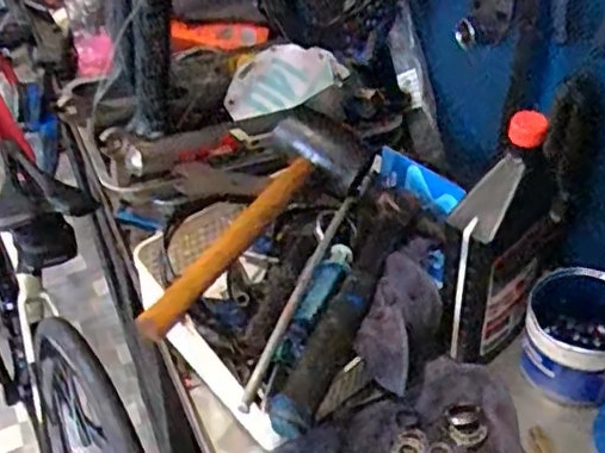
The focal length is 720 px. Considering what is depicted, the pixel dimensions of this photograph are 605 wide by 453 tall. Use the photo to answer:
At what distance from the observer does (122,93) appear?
2.986 feet

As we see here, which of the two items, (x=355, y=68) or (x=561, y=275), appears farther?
(x=355, y=68)

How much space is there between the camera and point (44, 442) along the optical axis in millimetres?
1387

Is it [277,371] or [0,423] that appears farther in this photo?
[0,423]

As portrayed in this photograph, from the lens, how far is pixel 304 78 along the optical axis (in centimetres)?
101.2

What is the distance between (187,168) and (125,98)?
156 mm

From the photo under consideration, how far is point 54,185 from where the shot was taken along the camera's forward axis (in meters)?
1.080

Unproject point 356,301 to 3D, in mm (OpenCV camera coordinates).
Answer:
(51, 71, 686)

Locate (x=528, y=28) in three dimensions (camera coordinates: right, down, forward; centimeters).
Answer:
(22.0, -19.4, 70.0)

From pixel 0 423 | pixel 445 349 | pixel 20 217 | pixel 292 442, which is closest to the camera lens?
pixel 292 442

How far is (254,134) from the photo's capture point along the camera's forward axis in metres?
0.861

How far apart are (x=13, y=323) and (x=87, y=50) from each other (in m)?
0.590

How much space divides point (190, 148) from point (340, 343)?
30.5 centimetres

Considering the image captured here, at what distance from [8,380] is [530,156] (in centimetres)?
117.1

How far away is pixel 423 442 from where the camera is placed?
66.6 cm

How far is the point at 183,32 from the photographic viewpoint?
44.86 inches

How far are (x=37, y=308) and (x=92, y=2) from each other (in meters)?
0.522

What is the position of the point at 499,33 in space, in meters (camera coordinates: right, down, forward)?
(0.209, -0.204, 0.762)

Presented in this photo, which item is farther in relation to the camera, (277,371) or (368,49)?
(368,49)

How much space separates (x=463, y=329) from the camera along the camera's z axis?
703mm

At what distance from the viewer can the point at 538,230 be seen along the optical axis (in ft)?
2.183

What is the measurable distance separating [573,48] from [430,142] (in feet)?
1.232

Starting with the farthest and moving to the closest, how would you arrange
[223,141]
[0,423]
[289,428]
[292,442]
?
[0,423] > [223,141] > [292,442] > [289,428]
